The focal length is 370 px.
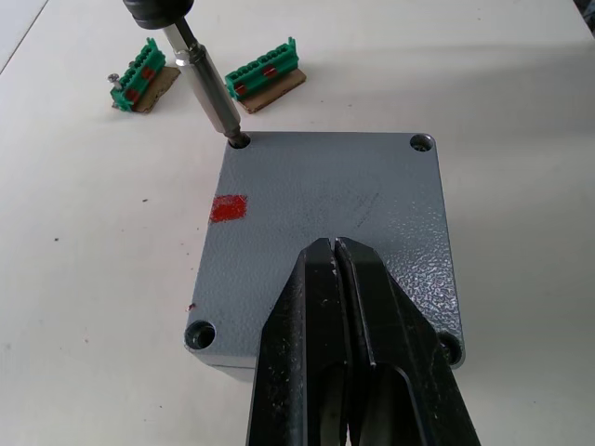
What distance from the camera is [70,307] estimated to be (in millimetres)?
163

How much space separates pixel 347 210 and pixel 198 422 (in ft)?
0.323

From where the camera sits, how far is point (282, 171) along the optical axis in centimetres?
11.9

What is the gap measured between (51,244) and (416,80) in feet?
0.728

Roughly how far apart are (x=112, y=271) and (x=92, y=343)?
1.29 inches

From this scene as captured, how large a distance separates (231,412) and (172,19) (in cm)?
13.1

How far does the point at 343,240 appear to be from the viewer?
0.336 ft

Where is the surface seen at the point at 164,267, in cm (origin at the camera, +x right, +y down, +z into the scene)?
(-6.3, 2.1, 17.0)

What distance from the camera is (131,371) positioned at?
0.484 feet

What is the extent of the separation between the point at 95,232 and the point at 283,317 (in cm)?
15.0

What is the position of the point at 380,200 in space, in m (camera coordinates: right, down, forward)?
(0.025, -0.007, 0.113)

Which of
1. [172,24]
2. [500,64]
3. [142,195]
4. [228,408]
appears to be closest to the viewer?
[172,24]

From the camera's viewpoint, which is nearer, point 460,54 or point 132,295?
point 132,295

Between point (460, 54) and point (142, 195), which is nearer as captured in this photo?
point (142, 195)

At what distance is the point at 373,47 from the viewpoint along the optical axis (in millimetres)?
239

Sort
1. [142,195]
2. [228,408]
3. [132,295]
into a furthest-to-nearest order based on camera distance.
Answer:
[142,195], [132,295], [228,408]

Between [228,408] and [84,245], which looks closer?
[228,408]

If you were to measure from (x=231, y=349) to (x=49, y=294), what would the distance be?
12.2cm

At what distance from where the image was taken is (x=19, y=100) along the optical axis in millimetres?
233

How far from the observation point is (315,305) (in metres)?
0.068

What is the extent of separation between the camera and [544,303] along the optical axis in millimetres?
152

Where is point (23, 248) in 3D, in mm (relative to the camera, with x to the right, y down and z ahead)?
(-137, 13, 179)

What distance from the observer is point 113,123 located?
21.9cm
